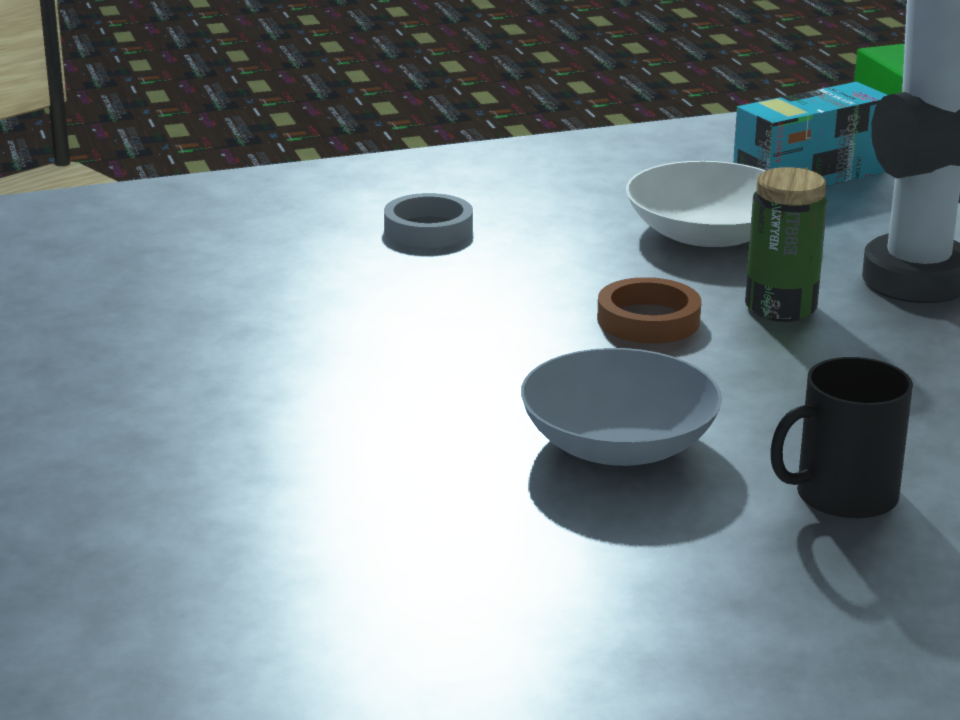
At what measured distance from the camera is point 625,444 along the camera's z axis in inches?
62.00

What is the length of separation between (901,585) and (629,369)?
1.165ft

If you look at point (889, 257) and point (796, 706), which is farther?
point (889, 257)

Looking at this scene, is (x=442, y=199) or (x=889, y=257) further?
(x=442, y=199)

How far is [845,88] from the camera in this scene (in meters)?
2.235

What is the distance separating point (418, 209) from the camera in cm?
211.8

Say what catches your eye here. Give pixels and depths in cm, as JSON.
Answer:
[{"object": "mug", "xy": [849, 437], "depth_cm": 152.9}]

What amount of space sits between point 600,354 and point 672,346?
139mm

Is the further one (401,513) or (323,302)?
(323,302)

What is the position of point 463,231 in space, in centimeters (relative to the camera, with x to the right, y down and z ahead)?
(-1.8, -13.8, 205.9)

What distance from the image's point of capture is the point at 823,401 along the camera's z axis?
5.022ft

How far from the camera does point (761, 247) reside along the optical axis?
73.26 inches

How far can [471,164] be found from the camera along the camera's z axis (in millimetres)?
2267

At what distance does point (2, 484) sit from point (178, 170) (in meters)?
3.170

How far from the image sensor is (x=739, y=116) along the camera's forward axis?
7.148 feet

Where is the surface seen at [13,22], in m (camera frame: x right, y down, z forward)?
(-0.803, -0.581, 3.300)

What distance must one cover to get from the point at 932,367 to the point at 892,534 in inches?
12.19

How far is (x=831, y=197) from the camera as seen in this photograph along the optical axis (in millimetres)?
2180
